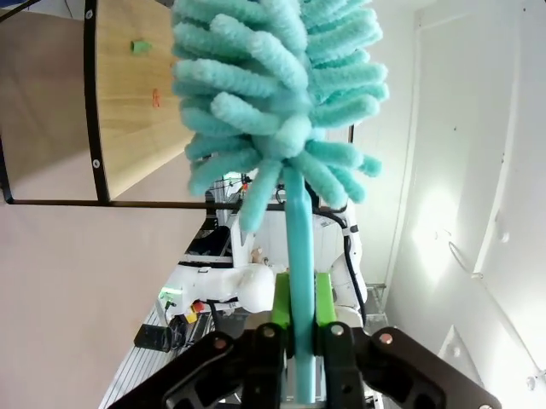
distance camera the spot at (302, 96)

11.0 cm.

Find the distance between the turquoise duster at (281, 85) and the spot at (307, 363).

11.3 cm.

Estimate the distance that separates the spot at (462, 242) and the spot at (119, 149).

280.2 cm.

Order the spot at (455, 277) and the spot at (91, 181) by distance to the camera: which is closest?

The spot at (91, 181).

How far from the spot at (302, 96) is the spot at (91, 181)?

44.4 cm.

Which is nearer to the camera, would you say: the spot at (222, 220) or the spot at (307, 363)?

The spot at (307, 363).

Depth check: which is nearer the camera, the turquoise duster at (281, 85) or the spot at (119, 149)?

The turquoise duster at (281, 85).

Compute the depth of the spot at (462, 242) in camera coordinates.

237.2 cm.

